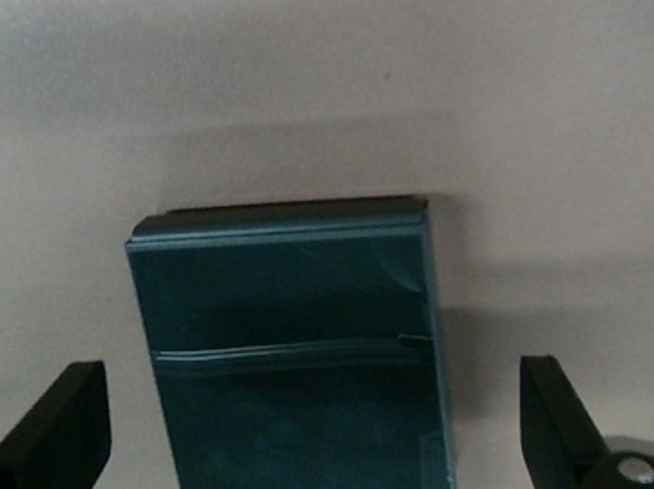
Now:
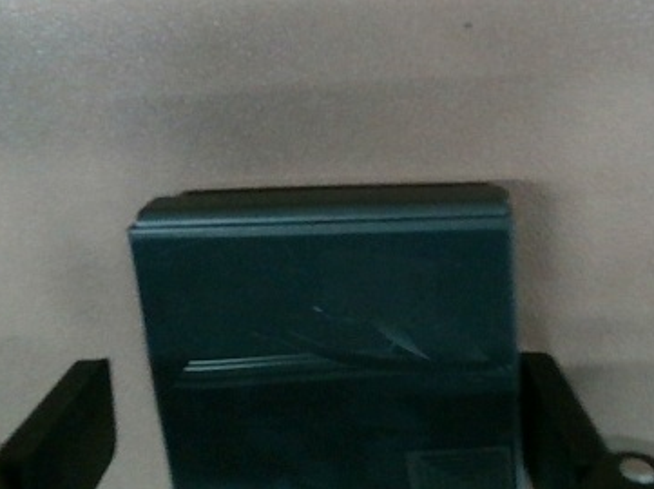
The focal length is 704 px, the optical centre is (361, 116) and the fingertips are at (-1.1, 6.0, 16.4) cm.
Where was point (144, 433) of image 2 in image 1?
[144, 405]
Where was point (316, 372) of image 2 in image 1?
[282, 361]
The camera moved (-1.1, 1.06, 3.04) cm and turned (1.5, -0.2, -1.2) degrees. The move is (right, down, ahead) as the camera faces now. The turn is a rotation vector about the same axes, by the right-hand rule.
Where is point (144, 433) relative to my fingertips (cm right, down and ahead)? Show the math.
In image 1: (144, 405)
Lens distortion: small
With the camera's turn undone = (144, 405) rotated by (-1.5, 0.2, 1.2) degrees = (138, 422)
Shift in y = 422 - 433 = -11 px
Pixels from centre = 422 - 116 = 306 px
Depth = (focal length × move down - pixels from centre × move ahead) / shift = (704 × 1.06 - 306 × 3.04) / (-11) = (746.24 - 930.24) / (-11) = -184 / (-11) = 16.7 cm
Right of the camera = (x - centre x) × depth / focal length = (144 - 361) × 16.7 / 704 = -5.1 cm
Down from the camera = (y - centre y) × depth / focal length = (433 - 116) × 16.7 / 704 = 7.5 cm
Offset = (right, down, depth) - fingertips = (-5.1, 7.5, 16.7) - (-1.1, 6.0, 16.4) = (-4.0, 1.5, 0.3) cm
Would closing now pinch that exact spot? maybe
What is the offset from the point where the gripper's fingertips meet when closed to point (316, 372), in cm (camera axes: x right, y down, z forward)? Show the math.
In image 1: (282, 361)
Lens distortion: small
With the camera's turn undone = (282, 361) rotated by (-1.5, 0.2, 1.2) degrees = (278, 380)
Shift in x = 278 - 316 = -38 px
Pixels from centre = 278 - 361 = -83 px
Depth = (focal length × move right - pixels from centre × move ahead) / shift = (704 × (-1.1) - (-83) × 3.04) / (-38) = (-774.4 - (-252.32)) / (-38) = -522.08 / (-38) = 13.7 cm
Right of the camera = (x - centre x) × depth / focal length = (316 - 361) × 13.7 / 704 = -0.9 cm
Down from the camera = (y - centre y) × depth / focal length = (372 - 116) × 13.7 / 704 = 5.0 cm
Offset = (right, down, depth) - fingertips = (-0.9, 5.0, 13.7) - (-1.1, 6.0, 16.4) = (0.2, -1.0, -2.7) cm
Would closing now pinch that exact spot? maybe
